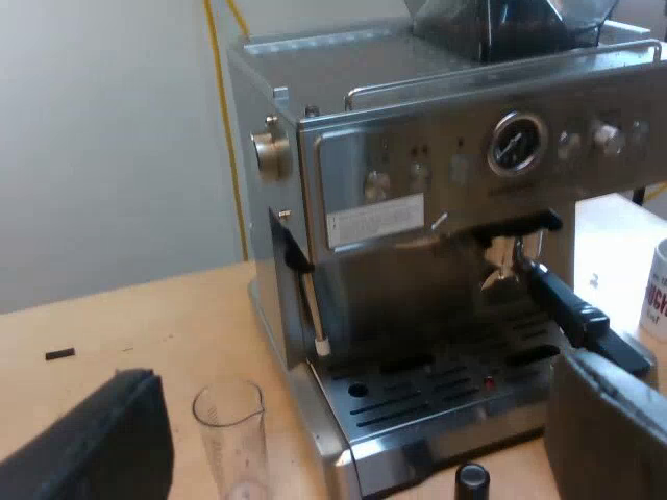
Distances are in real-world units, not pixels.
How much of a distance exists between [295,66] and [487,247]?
0.217 metres

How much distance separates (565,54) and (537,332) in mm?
273

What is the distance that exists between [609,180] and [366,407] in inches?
10.42

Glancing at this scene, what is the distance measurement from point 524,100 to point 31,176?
97.6cm

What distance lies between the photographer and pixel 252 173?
573mm

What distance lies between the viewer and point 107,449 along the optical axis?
9.2 cm

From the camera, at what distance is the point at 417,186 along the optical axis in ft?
1.365

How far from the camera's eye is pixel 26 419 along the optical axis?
634 mm

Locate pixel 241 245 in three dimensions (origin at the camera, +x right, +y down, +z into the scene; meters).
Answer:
(-0.211, -0.043, 1.327)

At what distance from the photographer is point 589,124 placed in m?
0.442

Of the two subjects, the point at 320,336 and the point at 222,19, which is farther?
the point at 222,19

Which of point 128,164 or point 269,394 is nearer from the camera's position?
point 269,394

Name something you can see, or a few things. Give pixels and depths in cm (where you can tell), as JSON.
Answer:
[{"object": "glass", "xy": [231, 433]}, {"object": "hopper", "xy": [500, 26], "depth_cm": 45.1}, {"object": "machine", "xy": [375, 167], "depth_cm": 39.8}]

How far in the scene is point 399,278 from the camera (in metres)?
0.587

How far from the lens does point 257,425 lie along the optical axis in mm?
472

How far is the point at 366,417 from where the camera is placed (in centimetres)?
53.0

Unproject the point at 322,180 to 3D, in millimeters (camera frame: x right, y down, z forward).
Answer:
(-12, -53, 392)

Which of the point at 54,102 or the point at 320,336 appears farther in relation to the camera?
the point at 54,102
